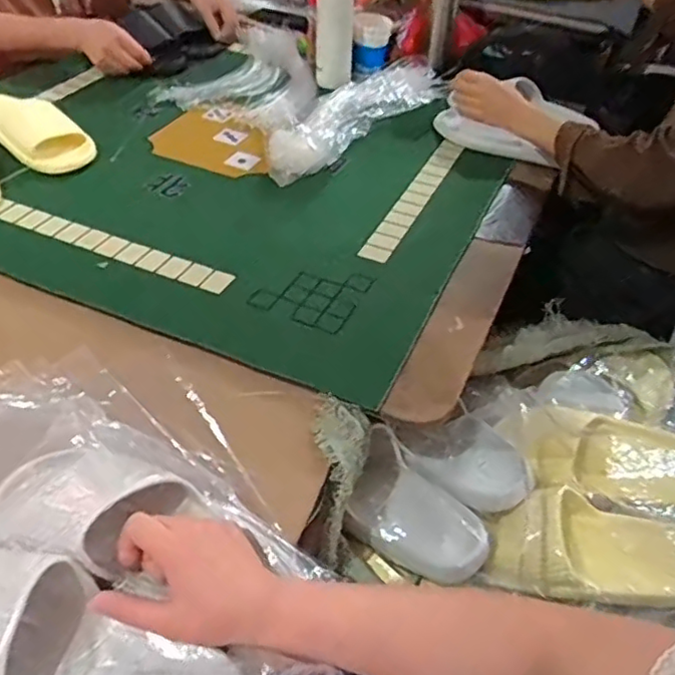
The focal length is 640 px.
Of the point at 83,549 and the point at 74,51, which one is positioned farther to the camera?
the point at 74,51

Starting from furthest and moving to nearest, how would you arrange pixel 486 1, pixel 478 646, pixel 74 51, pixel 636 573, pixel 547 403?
pixel 486 1 → pixel 74 51 → pixel 547 403 → pixel 636 573 → pixel 478 646

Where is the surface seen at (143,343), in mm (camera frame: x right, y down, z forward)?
(-210, 7, 711)

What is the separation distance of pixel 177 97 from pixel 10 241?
1.474 feet

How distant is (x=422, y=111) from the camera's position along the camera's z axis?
1.132 meters

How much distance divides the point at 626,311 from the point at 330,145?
1.937 feet

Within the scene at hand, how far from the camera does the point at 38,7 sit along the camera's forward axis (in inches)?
50.16

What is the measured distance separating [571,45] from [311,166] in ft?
1.898

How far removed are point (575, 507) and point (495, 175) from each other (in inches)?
21.18

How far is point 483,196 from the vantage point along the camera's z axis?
3.110 feet

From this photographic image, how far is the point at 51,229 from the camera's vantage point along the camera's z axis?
858mm

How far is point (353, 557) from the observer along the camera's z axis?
0.651 meters

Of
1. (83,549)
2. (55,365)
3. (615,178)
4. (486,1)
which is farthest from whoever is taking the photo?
(486,1)

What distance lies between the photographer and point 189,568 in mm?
472

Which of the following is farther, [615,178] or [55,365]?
[615,178]

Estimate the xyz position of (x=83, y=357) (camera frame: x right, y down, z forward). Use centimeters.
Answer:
(-26.3, 2.1, 68.0)

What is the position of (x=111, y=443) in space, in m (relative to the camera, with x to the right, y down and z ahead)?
(-0.205, 0.097, 0.596)

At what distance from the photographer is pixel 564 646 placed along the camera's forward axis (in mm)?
408

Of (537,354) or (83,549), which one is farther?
(537,354)

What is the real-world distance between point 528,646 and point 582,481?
311 millimetres

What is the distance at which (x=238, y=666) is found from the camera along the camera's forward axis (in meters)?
0.461

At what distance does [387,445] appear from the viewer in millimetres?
728

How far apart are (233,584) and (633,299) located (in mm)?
874
